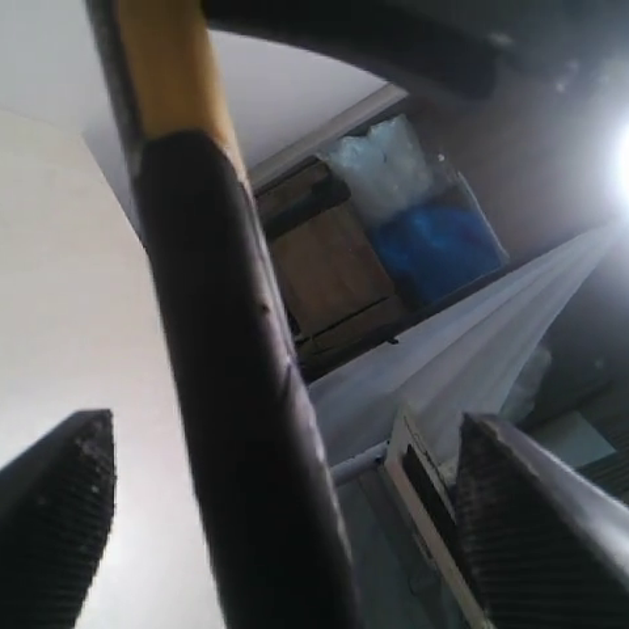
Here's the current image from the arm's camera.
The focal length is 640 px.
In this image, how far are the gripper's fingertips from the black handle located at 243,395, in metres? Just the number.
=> 0.036
